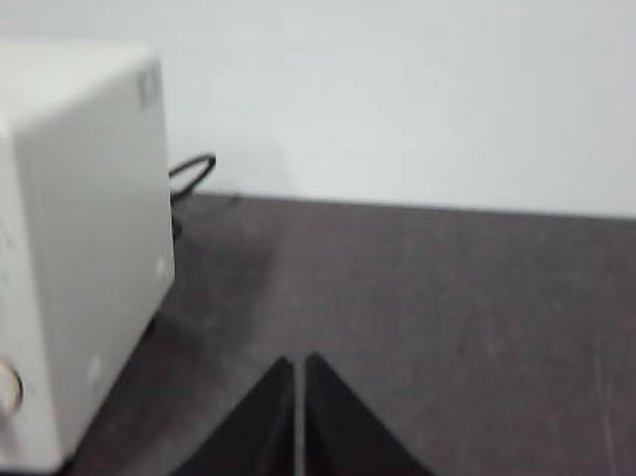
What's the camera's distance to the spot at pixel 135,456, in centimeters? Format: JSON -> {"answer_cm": 37.4}
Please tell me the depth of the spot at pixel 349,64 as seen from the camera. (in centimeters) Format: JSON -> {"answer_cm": 67.4}
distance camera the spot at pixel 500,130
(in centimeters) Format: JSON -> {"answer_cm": 69.5}
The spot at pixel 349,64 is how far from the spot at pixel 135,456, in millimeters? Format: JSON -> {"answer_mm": 444}
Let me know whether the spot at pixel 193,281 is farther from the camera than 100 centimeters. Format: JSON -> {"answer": false}
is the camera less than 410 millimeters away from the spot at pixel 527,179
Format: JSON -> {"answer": false}
